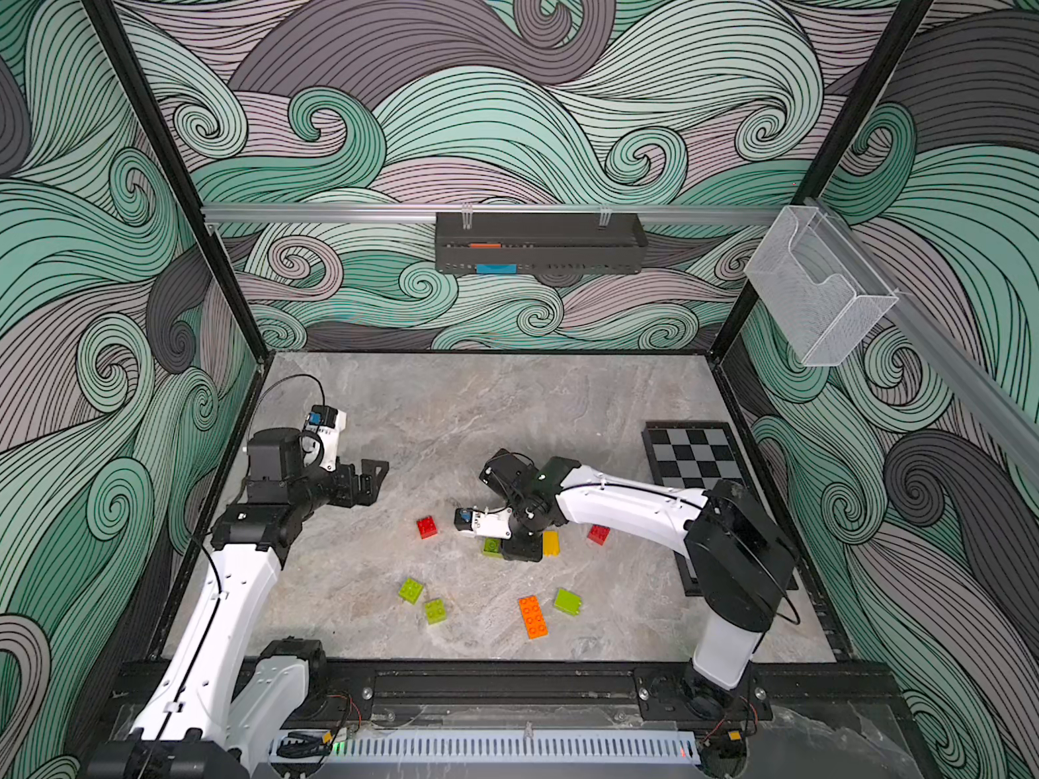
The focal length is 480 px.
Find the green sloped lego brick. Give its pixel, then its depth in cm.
(565, 600), 83.5 cm
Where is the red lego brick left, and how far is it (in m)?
(426, 527), 0.911 m
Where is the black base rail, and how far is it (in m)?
(483, 694), 0.760 m
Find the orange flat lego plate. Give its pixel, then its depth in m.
(535, 622), 0.812 m
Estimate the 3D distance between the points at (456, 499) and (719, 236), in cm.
78.8
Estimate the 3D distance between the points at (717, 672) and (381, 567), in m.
0.550
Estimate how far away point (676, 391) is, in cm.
115.3
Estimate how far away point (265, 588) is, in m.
0.513
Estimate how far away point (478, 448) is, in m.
1.050
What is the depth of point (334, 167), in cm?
92.2
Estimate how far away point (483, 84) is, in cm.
81.1
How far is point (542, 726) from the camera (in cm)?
72.2
